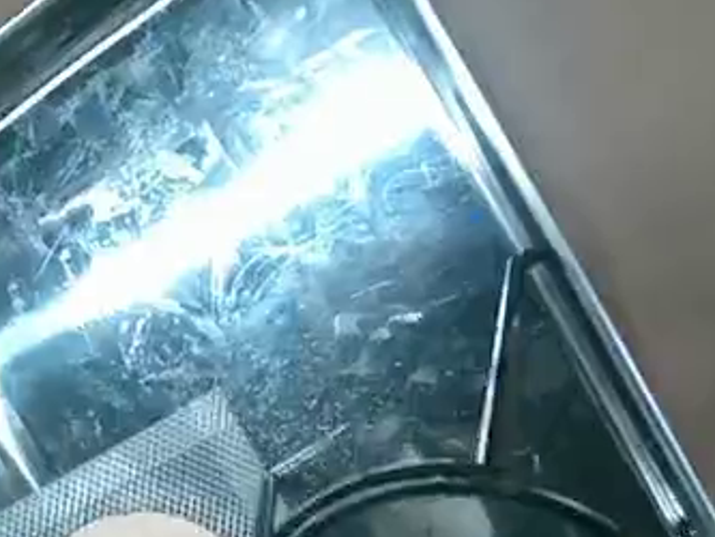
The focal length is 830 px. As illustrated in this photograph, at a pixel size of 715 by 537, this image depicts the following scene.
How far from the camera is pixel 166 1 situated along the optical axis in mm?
255

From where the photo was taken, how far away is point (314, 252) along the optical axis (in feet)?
0.84

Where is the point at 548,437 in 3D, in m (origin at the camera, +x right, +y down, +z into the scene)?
(0.057, 0.050, 0.247)

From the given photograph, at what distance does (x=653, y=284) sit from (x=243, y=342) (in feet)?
0.40

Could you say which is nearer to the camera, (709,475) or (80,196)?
(709,475)

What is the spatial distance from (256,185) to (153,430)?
0.09 meters

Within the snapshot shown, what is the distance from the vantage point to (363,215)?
0.825 feet

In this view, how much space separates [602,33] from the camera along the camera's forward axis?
0.782ft

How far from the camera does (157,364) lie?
26.6cm

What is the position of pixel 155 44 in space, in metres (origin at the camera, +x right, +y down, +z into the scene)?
(-0.061, -0.067, 0.257)

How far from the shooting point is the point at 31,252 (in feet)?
0.89

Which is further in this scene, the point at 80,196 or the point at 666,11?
the point at 80,196

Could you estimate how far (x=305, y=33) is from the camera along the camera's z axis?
0.25 m

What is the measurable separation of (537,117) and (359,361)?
8.7 cm

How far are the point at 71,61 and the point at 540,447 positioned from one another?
0.609 ft

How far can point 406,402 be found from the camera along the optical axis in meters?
0.25

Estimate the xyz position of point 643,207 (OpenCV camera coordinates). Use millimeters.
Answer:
(79, -16, 240)

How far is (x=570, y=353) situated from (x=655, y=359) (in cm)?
2.4

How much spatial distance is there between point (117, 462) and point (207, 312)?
5.9 cm

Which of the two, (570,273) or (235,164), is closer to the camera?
(570,273)

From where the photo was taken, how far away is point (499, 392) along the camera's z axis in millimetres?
248
